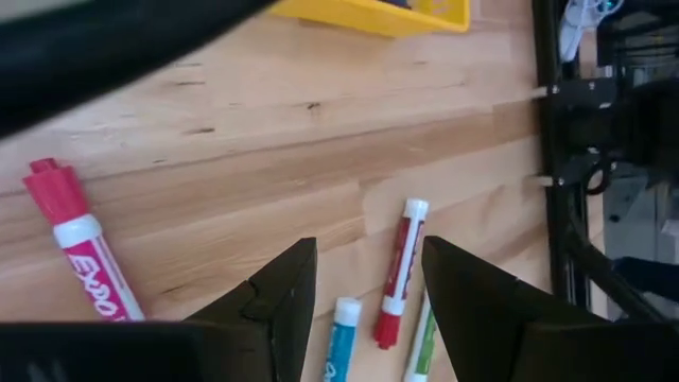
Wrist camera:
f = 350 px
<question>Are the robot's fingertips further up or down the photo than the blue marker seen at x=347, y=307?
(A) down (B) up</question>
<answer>(B) up</answer>
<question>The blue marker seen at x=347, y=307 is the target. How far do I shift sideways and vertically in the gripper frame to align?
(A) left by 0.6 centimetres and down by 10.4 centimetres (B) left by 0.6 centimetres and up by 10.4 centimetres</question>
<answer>(A) left by 0.6 centimetres and down by 10.4 centimetres</answer>
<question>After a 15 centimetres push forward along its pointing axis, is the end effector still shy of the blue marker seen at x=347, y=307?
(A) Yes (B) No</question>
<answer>(B) No</answer>
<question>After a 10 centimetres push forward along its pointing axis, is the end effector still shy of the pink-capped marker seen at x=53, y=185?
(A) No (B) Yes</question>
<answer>(A) No</answer>
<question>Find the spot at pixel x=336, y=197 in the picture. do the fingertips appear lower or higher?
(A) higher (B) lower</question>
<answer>(B) lower</answer>
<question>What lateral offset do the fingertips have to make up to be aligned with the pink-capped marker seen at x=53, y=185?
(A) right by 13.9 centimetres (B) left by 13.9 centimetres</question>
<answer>(B) left by 13.9 centimetres</answer>
